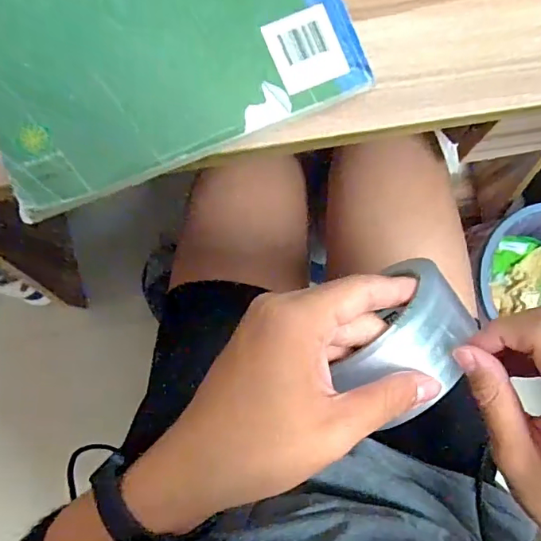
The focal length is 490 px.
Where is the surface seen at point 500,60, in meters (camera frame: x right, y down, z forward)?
(0.143, -0.125, 0.312)

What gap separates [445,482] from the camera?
401 mm

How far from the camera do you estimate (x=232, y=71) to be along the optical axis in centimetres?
30.9

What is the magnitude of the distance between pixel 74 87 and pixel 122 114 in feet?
0.094

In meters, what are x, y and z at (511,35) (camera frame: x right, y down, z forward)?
(0.150, -0.140, 0.314)

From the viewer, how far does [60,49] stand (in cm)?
31.5

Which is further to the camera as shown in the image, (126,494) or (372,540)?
(372,540)

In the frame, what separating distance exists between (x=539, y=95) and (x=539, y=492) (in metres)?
0.243

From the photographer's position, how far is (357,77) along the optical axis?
30.5cm

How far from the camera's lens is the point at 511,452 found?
21.8cm

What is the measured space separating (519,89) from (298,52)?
0.138 meters

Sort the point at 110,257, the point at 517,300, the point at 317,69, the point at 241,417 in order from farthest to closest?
the point at 110,257
the point at 517,300
the point at 317,69
the point at 241,417

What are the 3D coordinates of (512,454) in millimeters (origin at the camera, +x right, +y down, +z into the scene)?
(120, 91, 218)

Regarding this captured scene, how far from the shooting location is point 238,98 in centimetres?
30.6

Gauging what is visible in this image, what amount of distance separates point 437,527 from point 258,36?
0.360 metres

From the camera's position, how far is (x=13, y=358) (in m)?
1.064

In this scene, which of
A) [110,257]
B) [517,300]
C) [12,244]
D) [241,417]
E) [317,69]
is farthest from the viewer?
[110,257]

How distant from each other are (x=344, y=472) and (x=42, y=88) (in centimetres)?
32.2

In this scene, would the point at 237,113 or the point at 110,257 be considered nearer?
the point at 237,113

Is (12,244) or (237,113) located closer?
(237,113)

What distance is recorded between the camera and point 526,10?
0.315 meters

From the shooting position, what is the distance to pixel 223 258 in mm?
533

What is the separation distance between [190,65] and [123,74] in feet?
0.121
